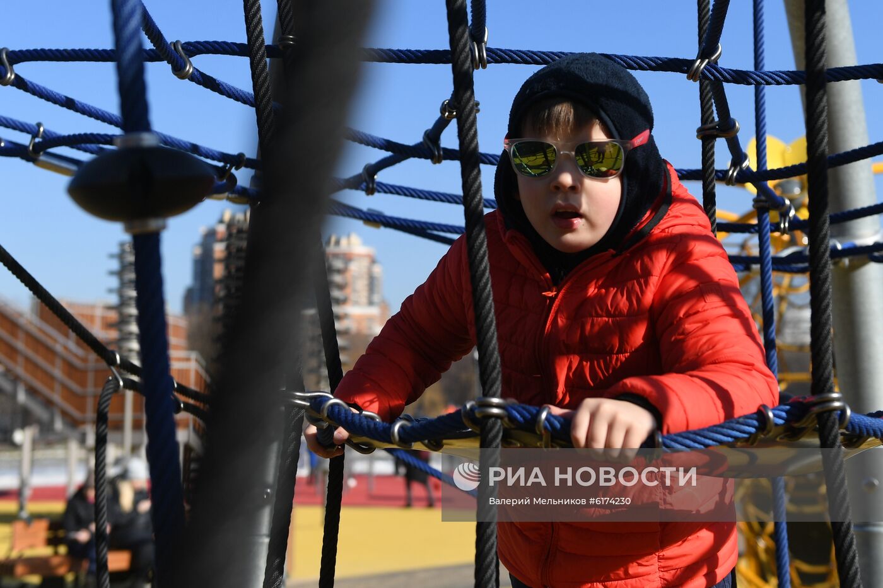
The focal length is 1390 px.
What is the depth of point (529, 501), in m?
1.68
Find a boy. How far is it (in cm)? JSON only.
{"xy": [589, 319], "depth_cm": 167.7}
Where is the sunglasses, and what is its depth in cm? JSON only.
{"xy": [582, 154], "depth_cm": 167.8}
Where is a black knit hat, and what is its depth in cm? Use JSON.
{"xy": [619, 122], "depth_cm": 169.5}
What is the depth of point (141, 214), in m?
1.06
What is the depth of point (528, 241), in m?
1.77
